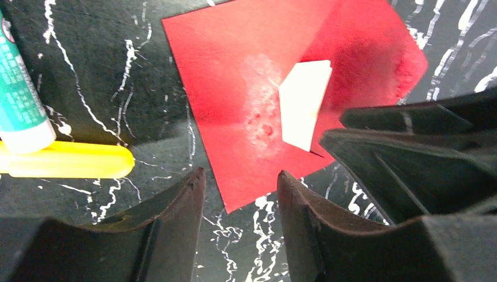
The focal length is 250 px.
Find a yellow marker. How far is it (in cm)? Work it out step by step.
Location: (70, 160)
Edges: (66, 177), (67, 142)
Span in pixels = √((67 - 66)² + (177 - 142)²) = 35 px
True span ≈ 1.9 cm
Distance = focal length · true span / span in pixels = 250 · 1.9 / 35 = 13.6 cm
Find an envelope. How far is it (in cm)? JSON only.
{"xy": [240, 41], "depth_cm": 14.6}
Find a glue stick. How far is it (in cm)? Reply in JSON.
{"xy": [26, 129], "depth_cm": 11.3}
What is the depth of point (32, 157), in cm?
12.3
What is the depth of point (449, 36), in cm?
22.2
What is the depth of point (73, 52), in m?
0.119
